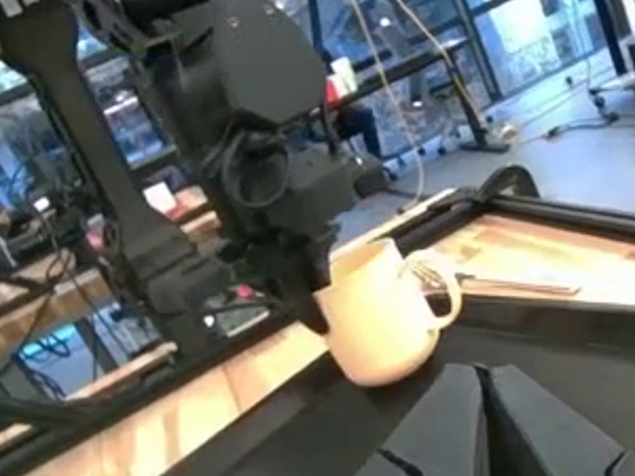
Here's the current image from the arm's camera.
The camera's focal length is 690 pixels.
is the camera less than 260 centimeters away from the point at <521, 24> no
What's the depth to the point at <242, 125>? 43.1 centimeters
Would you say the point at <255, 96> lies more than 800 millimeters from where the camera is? no
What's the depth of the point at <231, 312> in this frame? 77.7 centimeters
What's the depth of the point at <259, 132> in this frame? 43.4 centimeters
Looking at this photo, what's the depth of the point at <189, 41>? 40.2 centimeters
